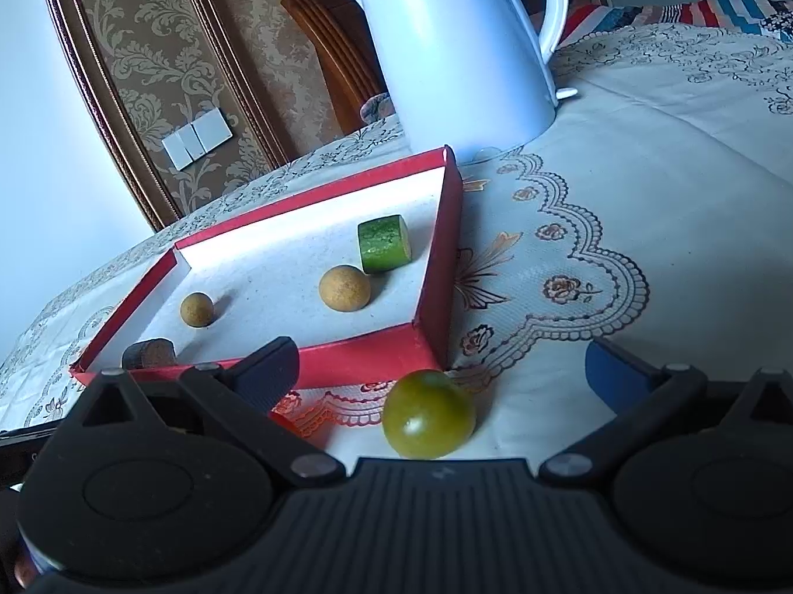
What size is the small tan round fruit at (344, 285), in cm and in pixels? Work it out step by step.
Actual span ≈ 2.6 cm
Edges: (344, 265), (344, 311)
Span in the image = 311 - 265 = 46 px
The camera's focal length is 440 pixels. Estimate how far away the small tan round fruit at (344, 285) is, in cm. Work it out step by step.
Depth = focal length * actual span / span in the image = 440 * 2.6 / 46 = 24.9 cm
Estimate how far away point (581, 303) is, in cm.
19.0
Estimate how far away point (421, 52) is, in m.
0.352
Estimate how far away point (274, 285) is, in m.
0.311
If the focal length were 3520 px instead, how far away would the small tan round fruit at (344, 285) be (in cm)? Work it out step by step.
Depth = focal length * actual span / span in the image = 3520 * 2.6 / 46 = 199.0 cm
